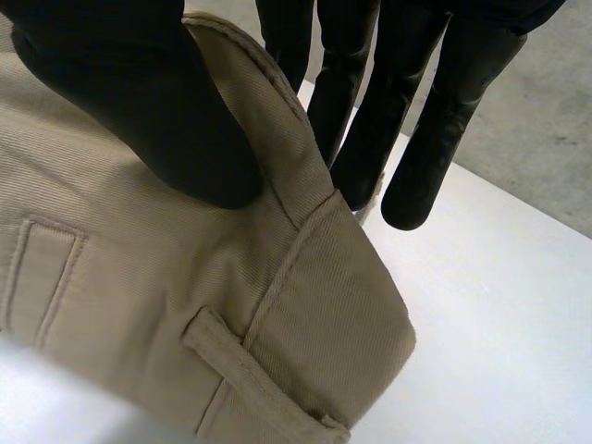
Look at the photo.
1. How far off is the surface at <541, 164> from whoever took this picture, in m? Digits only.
0.573
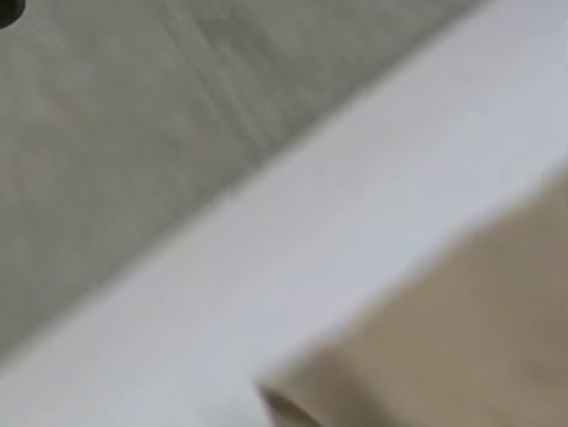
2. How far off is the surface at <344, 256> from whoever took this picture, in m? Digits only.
0.478
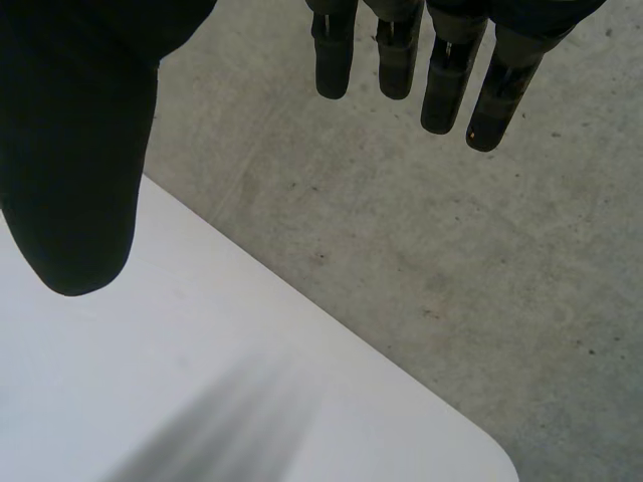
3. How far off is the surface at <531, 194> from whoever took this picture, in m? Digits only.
0.607
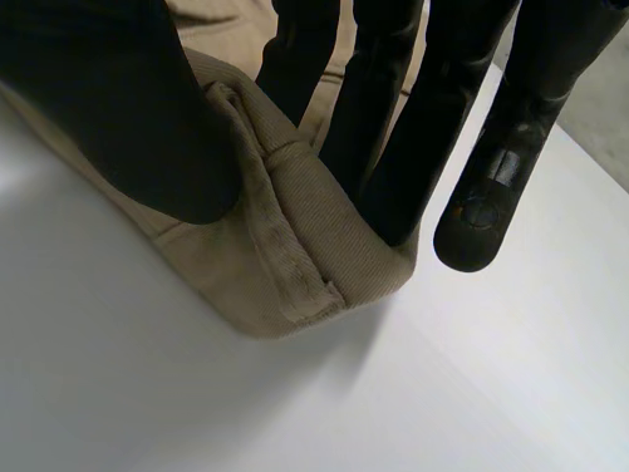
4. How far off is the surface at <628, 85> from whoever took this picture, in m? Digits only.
0.580
